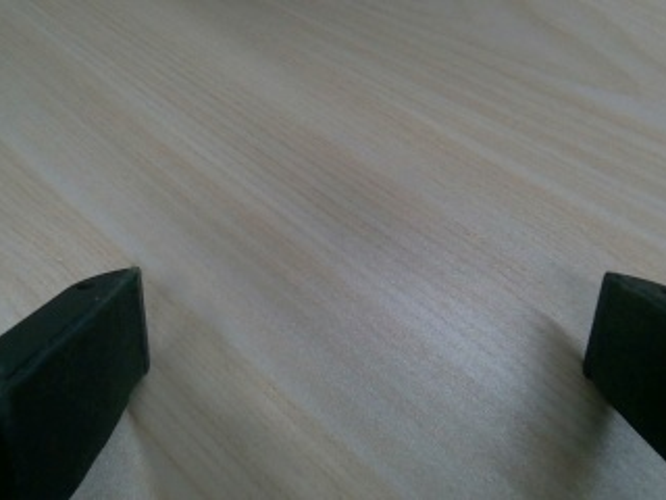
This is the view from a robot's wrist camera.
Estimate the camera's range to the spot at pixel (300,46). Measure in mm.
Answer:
Roughly 143 mm.
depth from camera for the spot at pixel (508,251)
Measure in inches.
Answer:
Close to 4.4 in.
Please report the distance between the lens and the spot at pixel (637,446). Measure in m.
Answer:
Roughly 0.094 m from the viewpoint.
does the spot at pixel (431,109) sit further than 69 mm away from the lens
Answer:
yes
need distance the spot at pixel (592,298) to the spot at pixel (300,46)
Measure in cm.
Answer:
11.0 cm
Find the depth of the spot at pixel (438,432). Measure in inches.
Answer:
Roughly 3.7 in.
